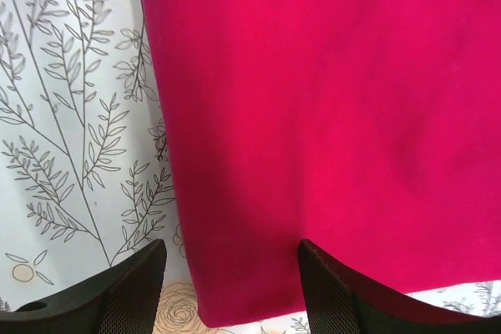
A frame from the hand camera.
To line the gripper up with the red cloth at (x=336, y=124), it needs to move four centimetres to the right.
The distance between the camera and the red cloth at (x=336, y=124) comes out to thirteen centimetres.
